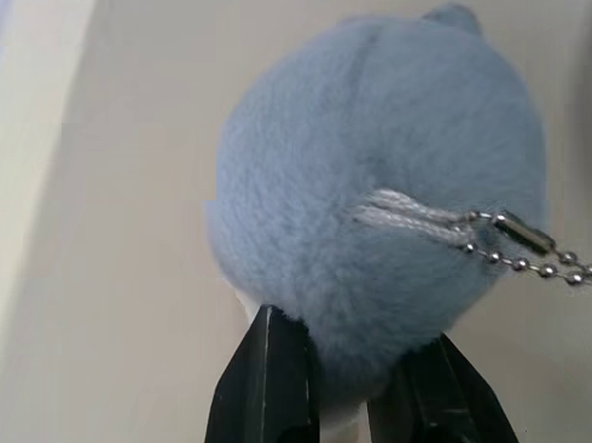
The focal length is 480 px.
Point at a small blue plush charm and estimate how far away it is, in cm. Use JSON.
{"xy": [407, 112], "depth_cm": 7.1}
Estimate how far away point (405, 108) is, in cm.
7.1
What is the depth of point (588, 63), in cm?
13.8
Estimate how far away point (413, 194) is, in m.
0.070
